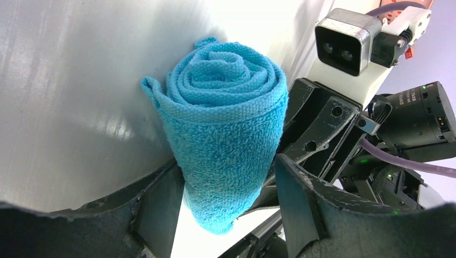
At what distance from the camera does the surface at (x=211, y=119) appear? Roughly 9.1 cm.
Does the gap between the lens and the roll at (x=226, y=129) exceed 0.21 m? No
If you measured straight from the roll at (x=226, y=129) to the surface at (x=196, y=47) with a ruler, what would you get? Close to 5.1 cm.
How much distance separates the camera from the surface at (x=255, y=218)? The depth is 37.6 cm.
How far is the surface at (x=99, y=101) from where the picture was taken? About 9.2 cm from the camera.
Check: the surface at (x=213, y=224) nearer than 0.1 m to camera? No
